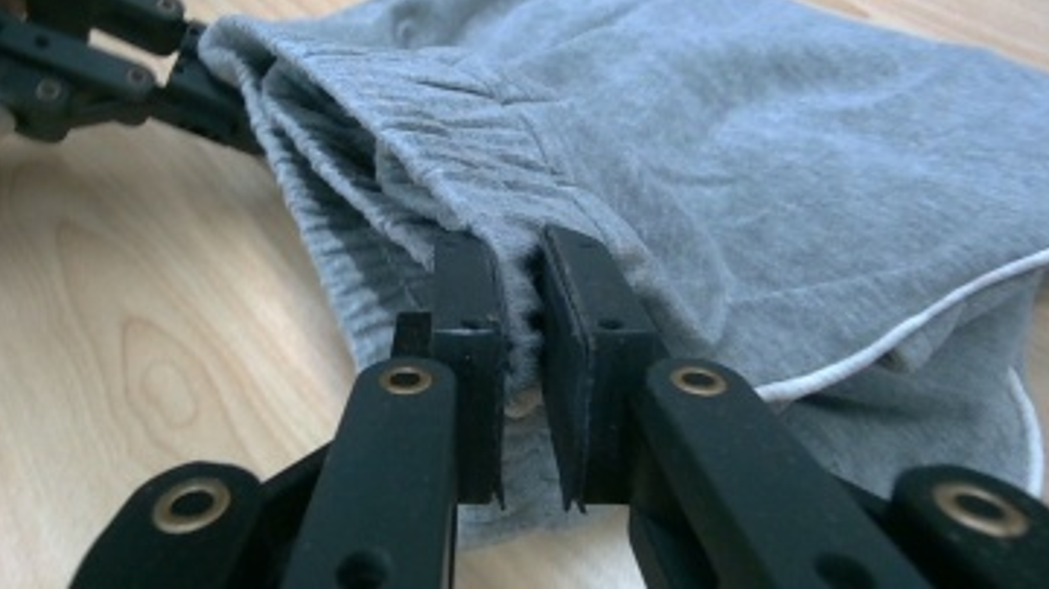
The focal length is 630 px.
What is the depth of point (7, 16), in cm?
16.3
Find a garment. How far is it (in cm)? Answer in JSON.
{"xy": [753, 126], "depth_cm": 19.0}
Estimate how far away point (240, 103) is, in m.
0.191
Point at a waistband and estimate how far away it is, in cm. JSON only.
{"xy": [488, 199], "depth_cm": 11.9}
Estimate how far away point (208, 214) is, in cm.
22.2
